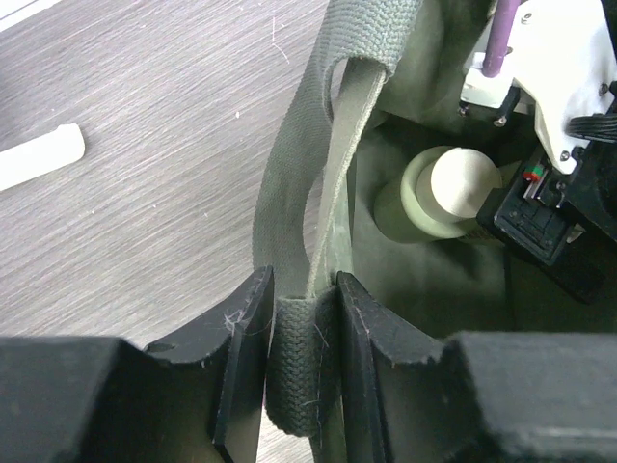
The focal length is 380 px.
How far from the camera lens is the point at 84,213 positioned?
398 mm

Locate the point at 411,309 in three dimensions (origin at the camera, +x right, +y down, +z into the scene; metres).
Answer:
(0.105, 0.078, 0.389)

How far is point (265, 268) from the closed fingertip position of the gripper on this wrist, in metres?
0.016

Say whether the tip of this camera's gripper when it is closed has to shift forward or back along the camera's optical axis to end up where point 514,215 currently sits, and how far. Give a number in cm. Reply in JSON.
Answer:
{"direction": "forward", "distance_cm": 4.7}

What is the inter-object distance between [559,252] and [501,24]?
0.413ft

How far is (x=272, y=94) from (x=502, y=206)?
0.288 m

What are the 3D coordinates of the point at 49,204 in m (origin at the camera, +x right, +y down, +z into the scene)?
(-0.276, -0.031, 0.399)

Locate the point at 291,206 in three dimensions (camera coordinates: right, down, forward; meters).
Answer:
(-0.008, -0.011, 0.166)

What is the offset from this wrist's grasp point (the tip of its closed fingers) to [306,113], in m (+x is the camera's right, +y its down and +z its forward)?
(0.001, -0.064, 0.000)

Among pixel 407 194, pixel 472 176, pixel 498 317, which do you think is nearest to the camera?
pixel 472 176

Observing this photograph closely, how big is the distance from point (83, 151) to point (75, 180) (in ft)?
0.110

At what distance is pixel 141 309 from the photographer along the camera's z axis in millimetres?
392

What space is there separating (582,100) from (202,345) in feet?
0.678

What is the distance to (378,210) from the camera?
37.6cm

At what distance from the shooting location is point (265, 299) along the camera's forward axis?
117 mm

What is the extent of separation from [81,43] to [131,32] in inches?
2.22

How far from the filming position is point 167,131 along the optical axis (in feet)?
1.324

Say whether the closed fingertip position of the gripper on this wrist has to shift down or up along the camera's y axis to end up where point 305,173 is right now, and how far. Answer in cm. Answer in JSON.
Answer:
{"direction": "up", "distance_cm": 4.2}

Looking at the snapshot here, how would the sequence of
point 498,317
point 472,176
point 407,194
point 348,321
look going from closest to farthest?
point 348,321 → point 472,176 → point 407,194 → point 498,317

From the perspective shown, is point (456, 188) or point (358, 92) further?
point (456, 188)

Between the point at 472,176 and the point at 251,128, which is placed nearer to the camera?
the point at 472,176

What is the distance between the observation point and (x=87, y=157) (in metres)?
0.402

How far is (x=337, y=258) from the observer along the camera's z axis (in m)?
0.140

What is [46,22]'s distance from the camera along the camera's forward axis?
16.26 inches

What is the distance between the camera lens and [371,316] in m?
0.095

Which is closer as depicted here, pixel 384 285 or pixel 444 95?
pixel 444 95

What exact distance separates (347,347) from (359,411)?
1.9 cm
